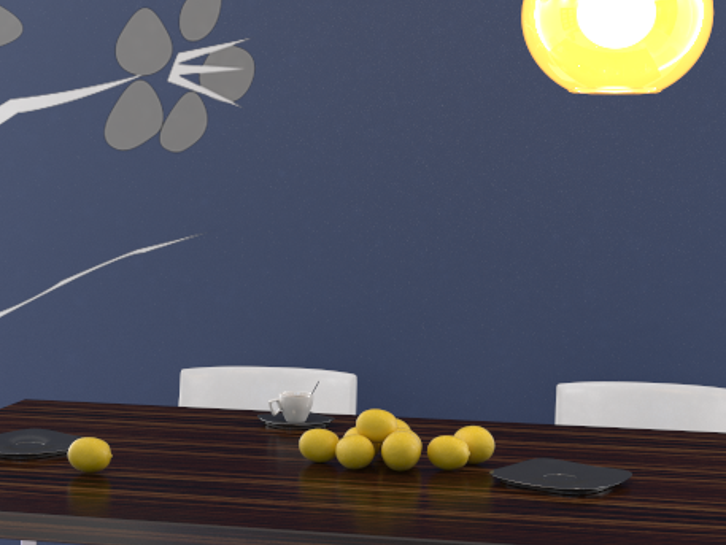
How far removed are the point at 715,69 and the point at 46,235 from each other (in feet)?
7.03

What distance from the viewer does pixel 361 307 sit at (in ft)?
14.3

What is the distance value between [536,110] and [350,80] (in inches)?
22.7

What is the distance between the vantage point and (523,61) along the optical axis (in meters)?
4.24

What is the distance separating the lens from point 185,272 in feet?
14.6

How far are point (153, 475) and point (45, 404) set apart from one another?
34.8 inches

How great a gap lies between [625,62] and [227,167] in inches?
80.5

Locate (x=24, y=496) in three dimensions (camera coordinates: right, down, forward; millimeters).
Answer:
(-599, 396, 2484)

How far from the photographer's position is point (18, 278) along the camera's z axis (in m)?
4.55

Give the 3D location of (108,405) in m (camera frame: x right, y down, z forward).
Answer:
(-0.63, 0.33, 3.47)

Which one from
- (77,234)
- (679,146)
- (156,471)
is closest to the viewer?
(156,471)

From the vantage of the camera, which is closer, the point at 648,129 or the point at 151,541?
the point at 151,541

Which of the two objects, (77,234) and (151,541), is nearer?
(151,541)

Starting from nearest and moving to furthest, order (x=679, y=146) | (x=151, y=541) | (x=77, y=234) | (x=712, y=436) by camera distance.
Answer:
1. (x=151, y=541)
2. (x=712, y=436)
3. (x=679, y=146)
4. (x=77, y=234)

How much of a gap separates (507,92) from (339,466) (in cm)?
179

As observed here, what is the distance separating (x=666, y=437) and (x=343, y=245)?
1460 mm

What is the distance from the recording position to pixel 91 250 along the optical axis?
4.50m

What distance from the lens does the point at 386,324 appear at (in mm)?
4359

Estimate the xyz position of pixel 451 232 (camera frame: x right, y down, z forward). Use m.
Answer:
(0.27, -0.12, 4.31)

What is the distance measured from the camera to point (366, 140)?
4.33 metres

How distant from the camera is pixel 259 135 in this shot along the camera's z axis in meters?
4.39

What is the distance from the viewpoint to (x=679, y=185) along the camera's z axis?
419 centimetres

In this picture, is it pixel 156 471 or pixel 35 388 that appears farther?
pixel 35 388
